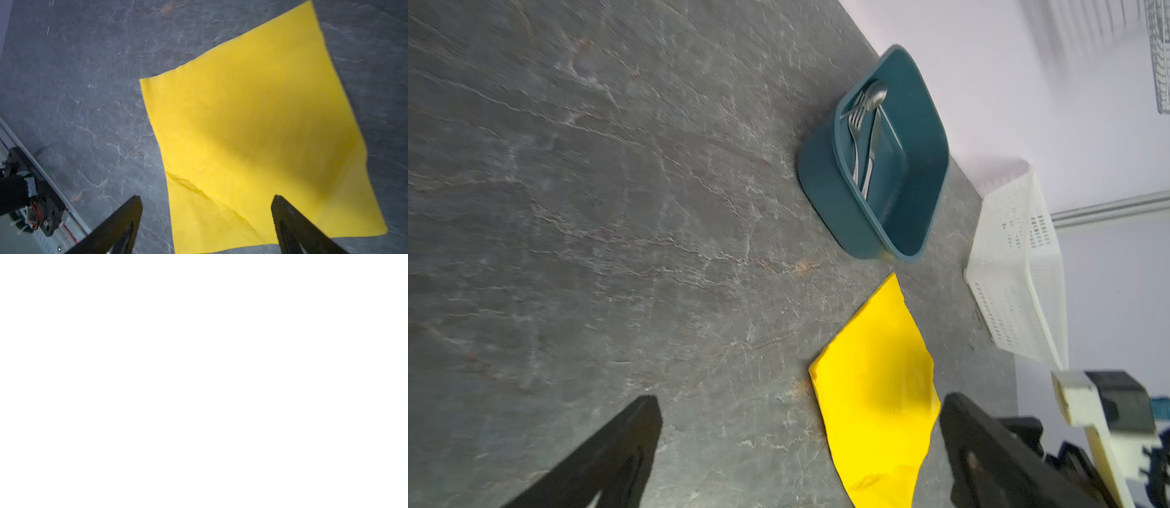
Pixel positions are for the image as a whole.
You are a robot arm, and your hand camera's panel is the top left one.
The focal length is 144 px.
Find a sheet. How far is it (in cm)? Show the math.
Position in the image: (254, 131)
Edge pixels: (165, 170), (355, 120)
Size in pixels = √((355 - 165)² + (170 - 120)²) = 196 px
Actual size ≈ 20.0 cm
Distance = focal length · actual size / size in pixels = 144 · 20.0 / 196 = 14.7 cm
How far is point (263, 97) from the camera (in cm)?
14.6
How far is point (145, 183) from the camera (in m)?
0.199
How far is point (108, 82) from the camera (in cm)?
22.2
